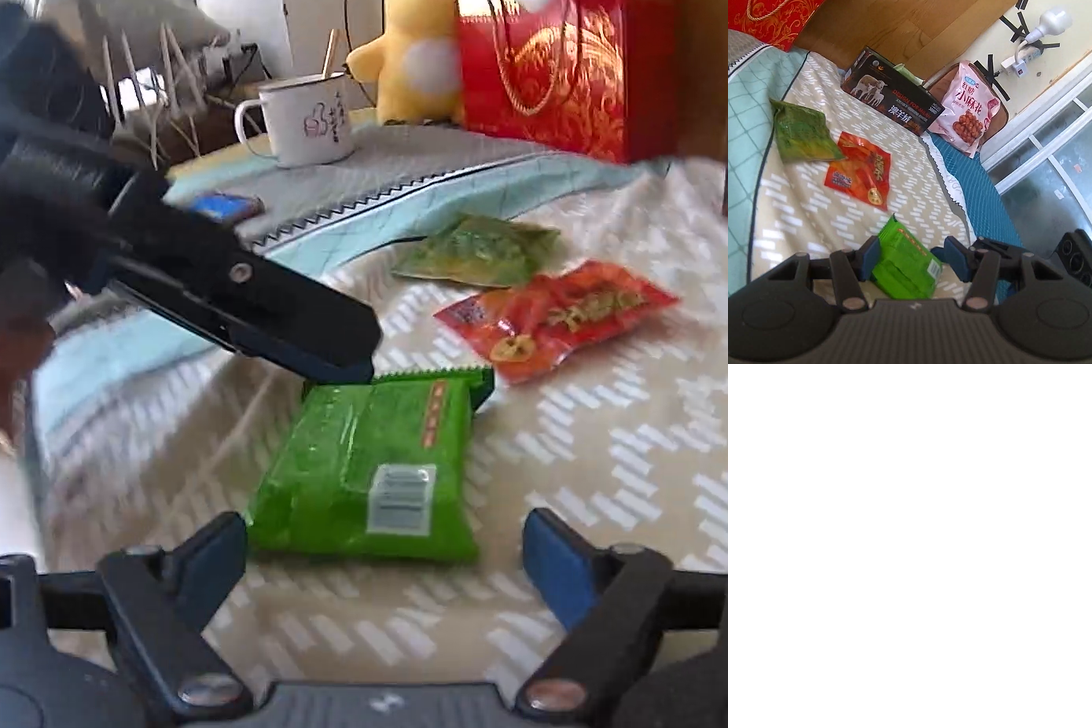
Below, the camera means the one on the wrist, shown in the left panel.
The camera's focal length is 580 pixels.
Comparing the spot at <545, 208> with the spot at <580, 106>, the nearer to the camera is the spot at <545, 208>.
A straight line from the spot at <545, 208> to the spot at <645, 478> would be 237 millimeters long.
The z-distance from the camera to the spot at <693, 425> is 172 millimeters.
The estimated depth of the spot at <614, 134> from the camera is 447 millimeters.
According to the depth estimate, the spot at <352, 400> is 186 millimeters from the camera.
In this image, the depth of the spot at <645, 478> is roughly 159 millimeters.
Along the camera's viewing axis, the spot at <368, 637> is 132 millimeters out.
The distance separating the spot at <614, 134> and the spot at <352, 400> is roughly 401 millimeters.
